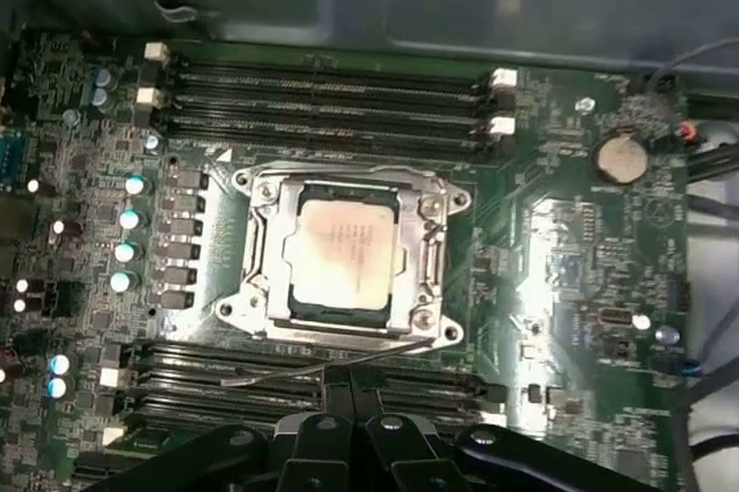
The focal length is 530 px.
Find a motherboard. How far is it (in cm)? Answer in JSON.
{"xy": [254, 210], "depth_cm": 22.8}
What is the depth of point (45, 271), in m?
0.232
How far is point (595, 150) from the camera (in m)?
0.227
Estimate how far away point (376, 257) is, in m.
0.219
